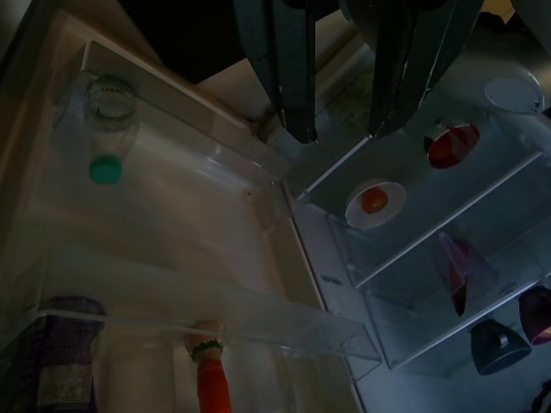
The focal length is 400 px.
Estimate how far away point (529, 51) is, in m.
0.34
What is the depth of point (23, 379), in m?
0.25
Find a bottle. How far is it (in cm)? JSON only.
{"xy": [111, 121], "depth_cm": 45.1}
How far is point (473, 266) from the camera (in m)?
0.69
